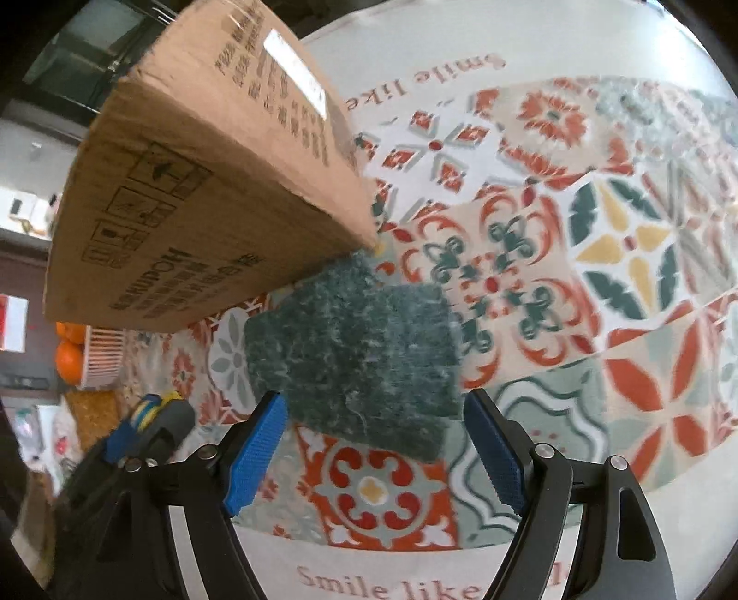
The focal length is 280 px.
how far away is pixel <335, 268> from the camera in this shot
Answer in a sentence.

It's about 14.9 cm away.

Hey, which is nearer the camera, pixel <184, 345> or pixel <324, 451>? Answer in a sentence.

Pixel <324, 451> sits closer.

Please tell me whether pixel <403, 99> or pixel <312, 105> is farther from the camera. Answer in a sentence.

Pixel <403, 99>, it's more distant.

